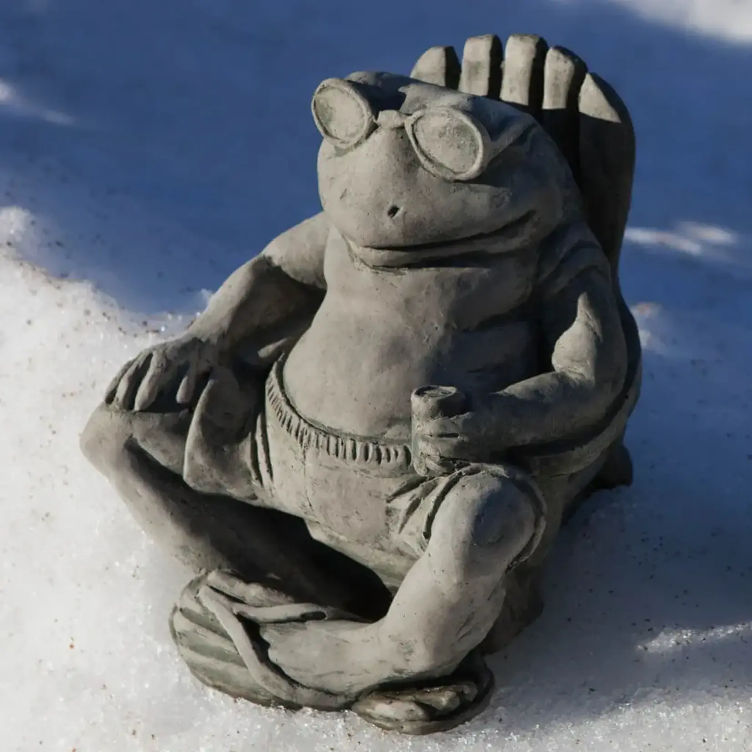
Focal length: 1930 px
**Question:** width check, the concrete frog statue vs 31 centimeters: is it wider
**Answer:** no

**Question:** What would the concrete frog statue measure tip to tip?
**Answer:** Roughly 28.0 centimeters at its longest.

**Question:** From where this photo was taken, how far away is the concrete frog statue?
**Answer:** About 74.5 centimeters from the camera.

